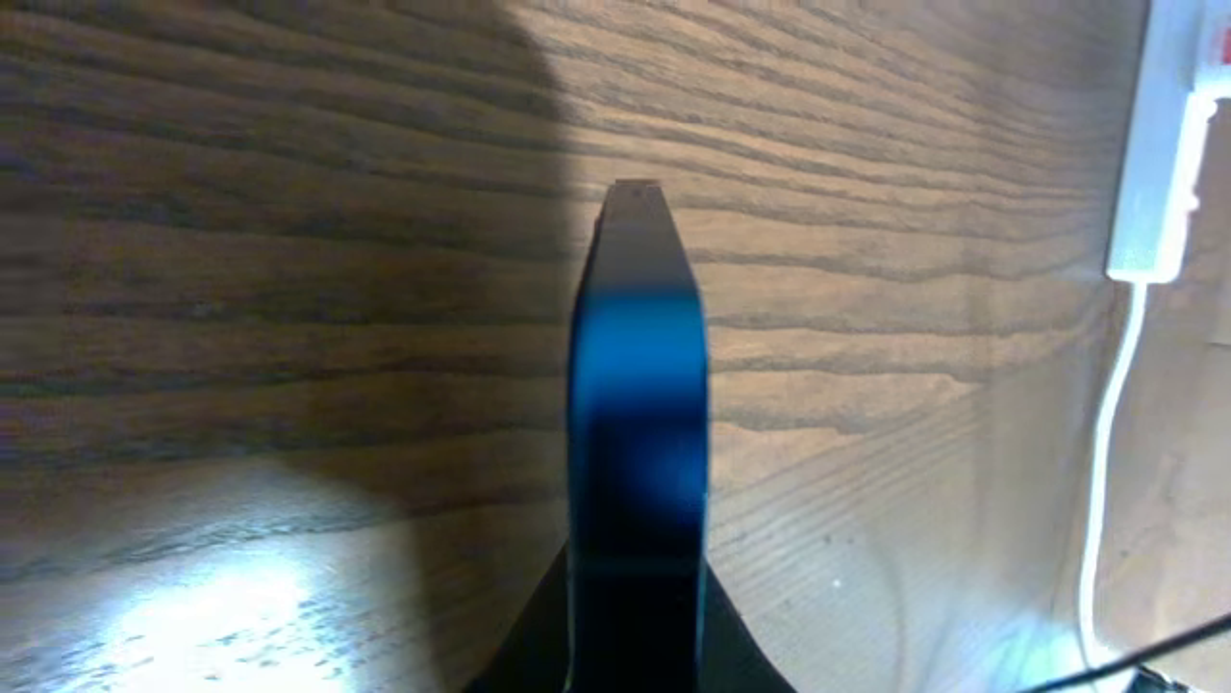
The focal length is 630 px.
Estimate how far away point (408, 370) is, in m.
0.106
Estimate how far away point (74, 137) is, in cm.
7.5
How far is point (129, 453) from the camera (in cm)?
8.3
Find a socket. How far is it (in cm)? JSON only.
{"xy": [1170, 156], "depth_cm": 34.5}
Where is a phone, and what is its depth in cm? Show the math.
Location: (639, 385)
Edges: (568, 436), (706, 436)
Size in the image = 706 - 568 = 138 px
Physical size ≈ 1.3 cm
Depth = focal length × physical size / size in the image = 630 × 1.3 / 138 = 5.9 cm
